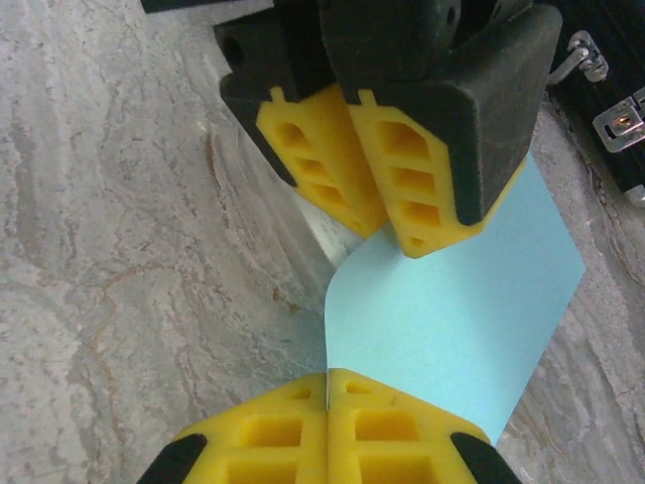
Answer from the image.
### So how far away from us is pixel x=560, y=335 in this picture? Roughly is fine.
It's 19 cm away.

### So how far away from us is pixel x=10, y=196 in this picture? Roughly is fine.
It's 11 cm away.

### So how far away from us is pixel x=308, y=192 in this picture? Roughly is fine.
It's 12 cm away.

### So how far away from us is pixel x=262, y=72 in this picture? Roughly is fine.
It's 9 cm away.

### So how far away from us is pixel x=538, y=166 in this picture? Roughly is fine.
It's 24 cm away.

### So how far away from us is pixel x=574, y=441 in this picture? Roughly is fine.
It's 17 cm away.

